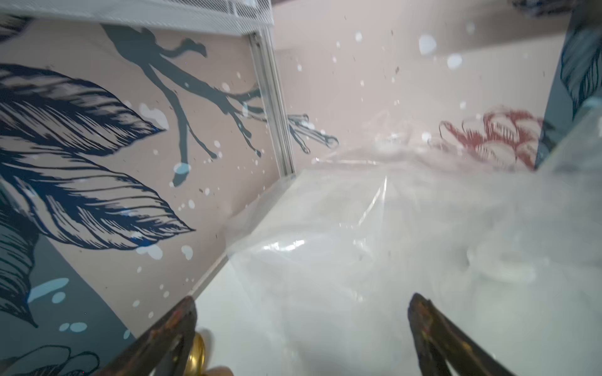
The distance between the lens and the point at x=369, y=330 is 8.5 inches.
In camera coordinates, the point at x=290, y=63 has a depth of 20.6 inches.
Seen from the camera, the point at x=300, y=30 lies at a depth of 19.0 inches.
